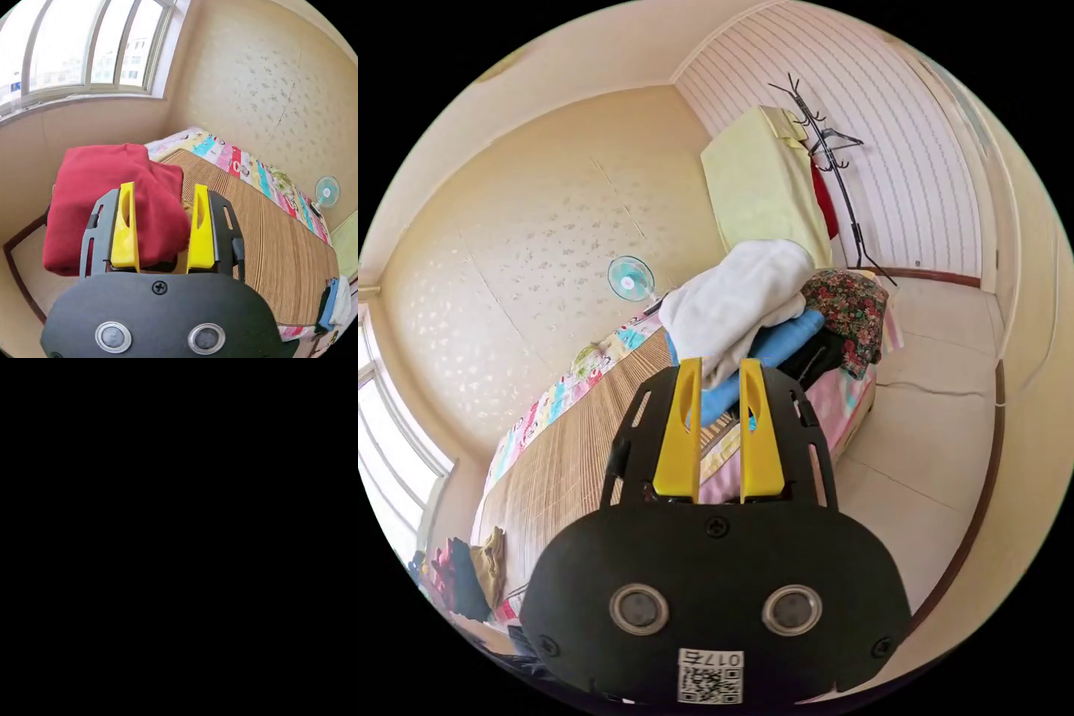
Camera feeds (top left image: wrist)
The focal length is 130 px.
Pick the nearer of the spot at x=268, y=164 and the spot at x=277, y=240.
spot at x=277, y=240
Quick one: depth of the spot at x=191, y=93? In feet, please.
5.2
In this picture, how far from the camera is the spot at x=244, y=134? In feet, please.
5.0
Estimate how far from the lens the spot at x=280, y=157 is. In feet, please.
4.6
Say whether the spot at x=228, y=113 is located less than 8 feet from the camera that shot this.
Yep.
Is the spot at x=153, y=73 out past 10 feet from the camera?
Nope.
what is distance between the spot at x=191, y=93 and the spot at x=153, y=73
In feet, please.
1.9
